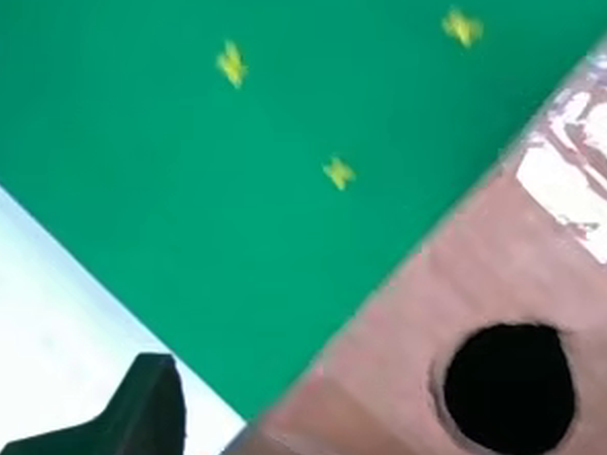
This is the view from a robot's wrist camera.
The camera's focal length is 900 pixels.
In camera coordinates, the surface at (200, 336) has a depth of 0.444 m.
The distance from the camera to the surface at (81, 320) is 0.484 m.
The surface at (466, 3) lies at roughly 0.353 m from the camera.
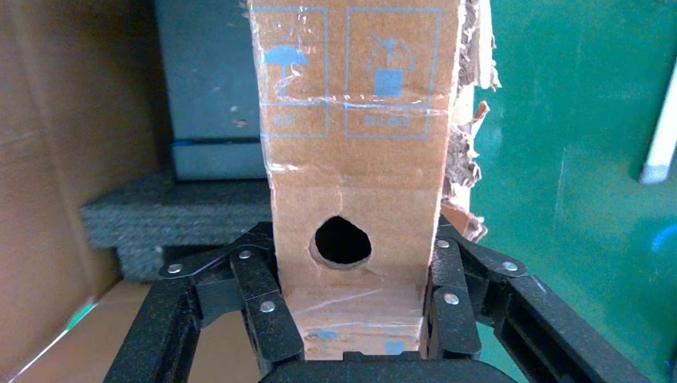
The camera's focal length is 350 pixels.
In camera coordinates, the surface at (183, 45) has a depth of 0.366 m.
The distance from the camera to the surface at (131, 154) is 0.397 m.
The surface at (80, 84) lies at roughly 0.337 m from the camera.
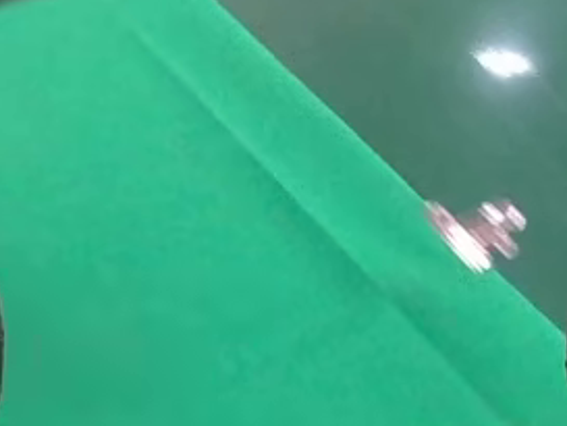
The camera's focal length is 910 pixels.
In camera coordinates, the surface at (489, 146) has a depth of 0.791 m.
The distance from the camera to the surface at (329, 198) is 0.769 m.
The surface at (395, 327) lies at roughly 0.660 m from the camera.
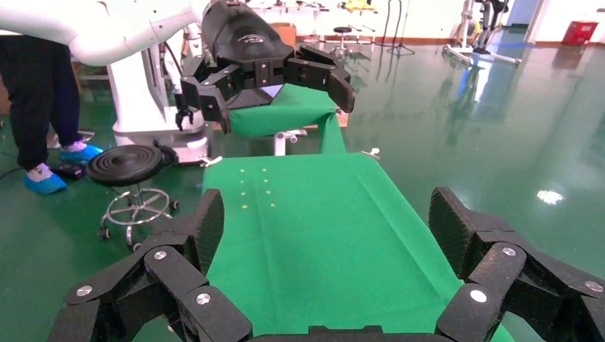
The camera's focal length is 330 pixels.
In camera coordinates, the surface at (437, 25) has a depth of 4.963 m.
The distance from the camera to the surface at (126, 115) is 2.094 m.
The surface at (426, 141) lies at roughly 2.655 m from the camera.
